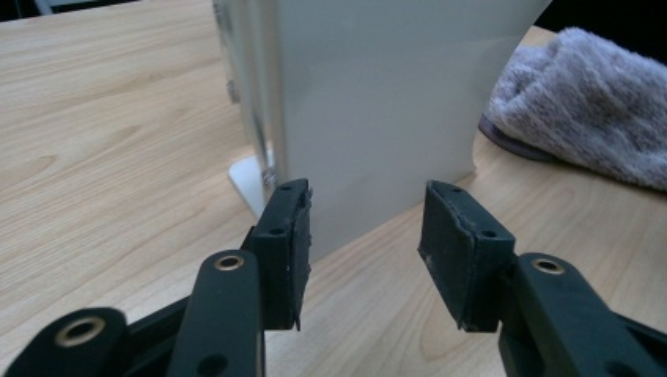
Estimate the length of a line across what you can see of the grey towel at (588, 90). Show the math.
True size ~ 7.9 cm
Endpoints: (571, 163), (602, 38)
Apparent size = sqrt((602 - 571)**2 + (163 - 38)**2) = 129 px
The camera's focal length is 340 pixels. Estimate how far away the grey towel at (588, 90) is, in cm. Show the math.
Depth = focal length * true size / apparent size = 340 * 7.9 / 129 = 20.8 cm
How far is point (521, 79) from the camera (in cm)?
23.1
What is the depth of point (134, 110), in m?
0.244
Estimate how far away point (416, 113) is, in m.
0.157
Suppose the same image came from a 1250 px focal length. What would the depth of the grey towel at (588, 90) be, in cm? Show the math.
Depth = focal length * true size / apparent size = 1250 * 7.9 / 129 = 76.6 cm
